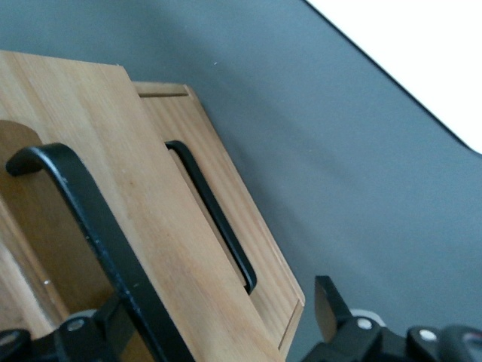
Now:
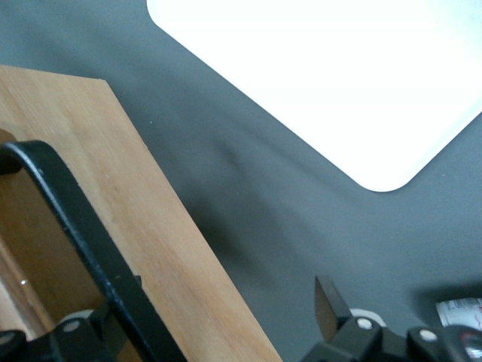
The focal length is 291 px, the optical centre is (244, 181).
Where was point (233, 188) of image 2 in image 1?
[309, 143]
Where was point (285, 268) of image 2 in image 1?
[355, 235]
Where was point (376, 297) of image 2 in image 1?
[460, 274]
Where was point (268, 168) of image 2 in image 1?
[356, 122]
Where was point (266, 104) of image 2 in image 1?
[368, 45]
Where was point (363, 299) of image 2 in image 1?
[443, 275]
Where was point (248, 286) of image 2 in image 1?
[307, 252]
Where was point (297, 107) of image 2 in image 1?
[407, 51]
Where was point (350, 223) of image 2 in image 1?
[446, 191]
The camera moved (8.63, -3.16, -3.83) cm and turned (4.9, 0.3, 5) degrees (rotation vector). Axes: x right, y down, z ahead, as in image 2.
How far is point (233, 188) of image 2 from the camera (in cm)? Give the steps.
In image 1: (309, 143)
Lens distortion: small
With the camera's turn undone = (309, 143) rotated by (-4.9, -0.3, -5) degrees = (304, 163)
Shift in x = 304 − 233 = 71 px
Pixels from centre = 304 − 244 = 60 px
Depth = (focal length × move right − pixels from centre × move ahead) / shift = (291 × 8.63 − 60 × (-3.83)) / 71 = (2511.33 − (-229.8)) / 71 = 2741.13 / 71 = 38.6 cm
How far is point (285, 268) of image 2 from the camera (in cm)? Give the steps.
In image 1: (355, 235)
Lens distortion: small
With the camera's turn undone = (355, 235) rotated by (-4.9, -0.3, -5) degrees = (361, 251)
Shift in x = 361 − 285 = 76 px
Pixels from centre = 361 − 244 = 117 px
Depth = (focal length × move right − pixels from centre × move ahead) / shift = (291 × 8.63 − 117 × (-3.83)) / 76 = (2511.33 − (-448.11)) / 76 = 2959.44 / 76 = 38.9 cm
